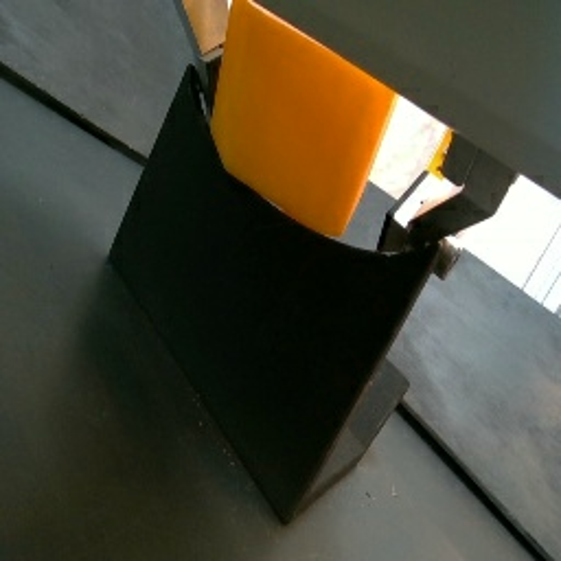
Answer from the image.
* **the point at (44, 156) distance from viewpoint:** 8.0 inches
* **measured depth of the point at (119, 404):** 3.8 inches
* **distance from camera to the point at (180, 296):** 5.3 inches
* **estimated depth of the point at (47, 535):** 2.4 inches
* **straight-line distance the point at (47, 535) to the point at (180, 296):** 3.2 inches
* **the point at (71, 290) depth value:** 4.8 inches
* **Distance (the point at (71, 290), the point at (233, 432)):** 2.7 inches
